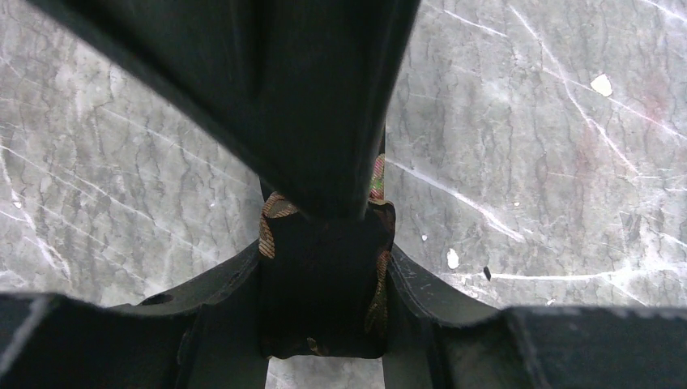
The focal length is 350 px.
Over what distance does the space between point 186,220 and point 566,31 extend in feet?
0.641

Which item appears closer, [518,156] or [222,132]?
[222,132]

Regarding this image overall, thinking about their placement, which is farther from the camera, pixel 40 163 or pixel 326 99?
pixel 40 163

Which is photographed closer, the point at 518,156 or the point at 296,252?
the point at 296,252

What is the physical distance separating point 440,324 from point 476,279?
0.111 meters

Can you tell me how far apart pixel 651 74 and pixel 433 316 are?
179 mm

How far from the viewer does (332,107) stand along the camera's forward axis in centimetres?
6.1

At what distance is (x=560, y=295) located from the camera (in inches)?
6.01

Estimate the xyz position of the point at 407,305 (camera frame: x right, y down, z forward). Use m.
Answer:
(0.015, 0.024, 0.078)

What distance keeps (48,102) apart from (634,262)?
27.5 centimetres

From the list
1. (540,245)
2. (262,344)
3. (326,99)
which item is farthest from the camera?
(540,245)

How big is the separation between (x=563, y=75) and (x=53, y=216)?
240 millimetres

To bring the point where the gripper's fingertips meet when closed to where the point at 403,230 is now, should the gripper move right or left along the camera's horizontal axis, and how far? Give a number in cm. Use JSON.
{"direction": "right", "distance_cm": 3.3}

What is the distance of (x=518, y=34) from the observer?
0.162 metres

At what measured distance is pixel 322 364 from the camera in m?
0.150

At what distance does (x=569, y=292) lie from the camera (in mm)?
153

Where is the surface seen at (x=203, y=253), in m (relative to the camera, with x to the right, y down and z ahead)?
(-0.061, 0.025, 0.153)

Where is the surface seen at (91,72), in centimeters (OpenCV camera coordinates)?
(-11.6, -5.7, 15.9)

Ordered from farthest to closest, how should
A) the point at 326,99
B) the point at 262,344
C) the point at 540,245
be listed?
the point at 540,245 → the point at 262,344 → the point at 326,99

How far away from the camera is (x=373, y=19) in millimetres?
52

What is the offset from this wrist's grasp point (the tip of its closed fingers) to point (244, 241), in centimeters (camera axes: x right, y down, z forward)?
(-3.7, 0.2, 0.5)

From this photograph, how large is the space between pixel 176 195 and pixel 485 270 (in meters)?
0.141

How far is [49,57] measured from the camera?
16.0 centimetres

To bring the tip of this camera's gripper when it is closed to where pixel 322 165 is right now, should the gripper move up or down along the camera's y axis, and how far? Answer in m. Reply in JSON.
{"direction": "up", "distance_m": 0.023}

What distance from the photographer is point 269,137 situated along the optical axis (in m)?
0.064

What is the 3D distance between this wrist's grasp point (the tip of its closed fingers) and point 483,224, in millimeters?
69

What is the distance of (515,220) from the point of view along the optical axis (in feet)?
0.509
